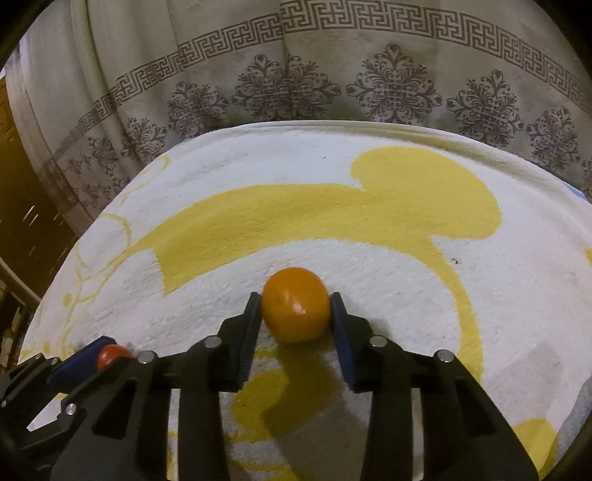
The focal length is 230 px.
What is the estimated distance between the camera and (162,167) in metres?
0.284

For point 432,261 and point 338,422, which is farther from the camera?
point 432,261

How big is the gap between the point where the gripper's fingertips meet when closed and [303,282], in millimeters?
24

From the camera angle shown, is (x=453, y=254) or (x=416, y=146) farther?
(x=416, y=146)

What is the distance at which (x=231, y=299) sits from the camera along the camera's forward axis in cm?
13.8

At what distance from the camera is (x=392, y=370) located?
0.201 feet

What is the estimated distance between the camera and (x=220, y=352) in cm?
7.4

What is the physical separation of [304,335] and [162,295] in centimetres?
10.9

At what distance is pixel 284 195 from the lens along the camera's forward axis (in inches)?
7.35

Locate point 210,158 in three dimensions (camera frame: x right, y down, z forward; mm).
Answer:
(-102, -104, 255)

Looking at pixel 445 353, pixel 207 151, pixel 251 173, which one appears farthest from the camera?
pixel 207 151

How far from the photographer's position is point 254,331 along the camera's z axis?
0.326ft

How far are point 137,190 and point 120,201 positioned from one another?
3.6 cm

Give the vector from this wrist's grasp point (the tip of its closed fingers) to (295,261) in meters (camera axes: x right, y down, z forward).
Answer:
(0.000, -0.025, 0.018)

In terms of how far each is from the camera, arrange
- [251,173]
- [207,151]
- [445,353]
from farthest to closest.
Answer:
[207,151] > [251,173] > [445,353]

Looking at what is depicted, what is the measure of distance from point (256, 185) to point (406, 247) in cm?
13.7

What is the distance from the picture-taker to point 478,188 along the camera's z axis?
163 mm

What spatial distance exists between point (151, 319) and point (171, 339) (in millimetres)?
26

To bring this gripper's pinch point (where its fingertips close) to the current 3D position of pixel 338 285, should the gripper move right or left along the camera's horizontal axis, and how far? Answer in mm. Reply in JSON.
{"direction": "right", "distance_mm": 26}

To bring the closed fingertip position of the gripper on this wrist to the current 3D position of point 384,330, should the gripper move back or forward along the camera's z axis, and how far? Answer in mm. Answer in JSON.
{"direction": "back", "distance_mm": 18}

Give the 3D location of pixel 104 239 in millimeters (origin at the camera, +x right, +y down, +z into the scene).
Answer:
(-230, -4, 207)

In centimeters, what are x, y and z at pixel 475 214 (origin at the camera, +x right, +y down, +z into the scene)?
(15.3, -2.4, 14.5)

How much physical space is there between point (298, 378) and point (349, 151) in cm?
21.7

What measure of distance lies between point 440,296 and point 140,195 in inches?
13.10

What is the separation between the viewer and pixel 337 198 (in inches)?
6.91

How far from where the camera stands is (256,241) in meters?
0.161

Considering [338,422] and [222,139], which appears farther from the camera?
[222,139]
